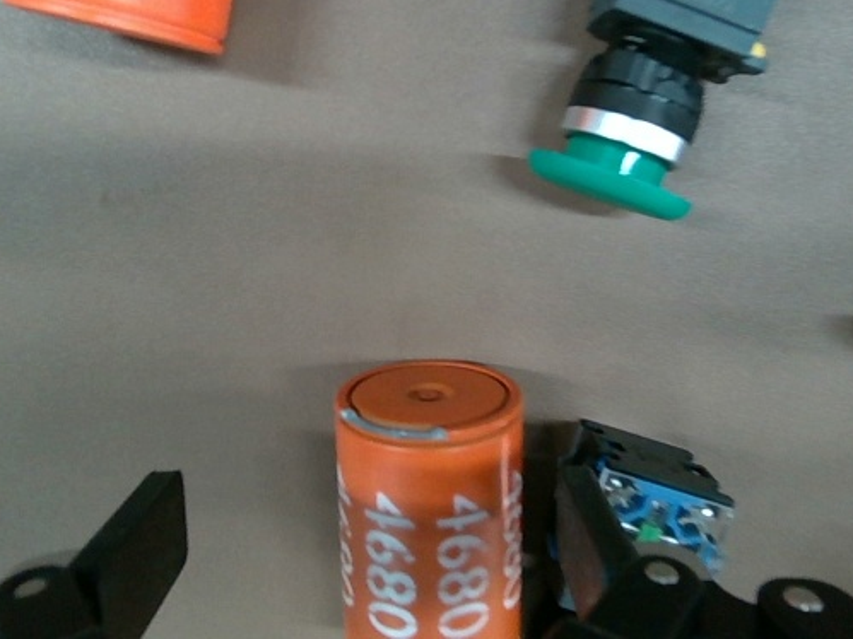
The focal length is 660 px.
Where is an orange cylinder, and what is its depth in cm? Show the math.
Pixel: (429, 503)
Endpoints: (339, 499), (522, 499)
Apparent span = 522 − 339 = 183 px
True span ≈ 4.2 cm
Distance from the camera = focal length × true span ÷ apparent span = 660 × 4.2 ÷ 183 = 15.1 cm
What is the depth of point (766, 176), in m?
0.171
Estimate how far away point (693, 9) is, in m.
0.140
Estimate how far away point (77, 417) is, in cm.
18.8
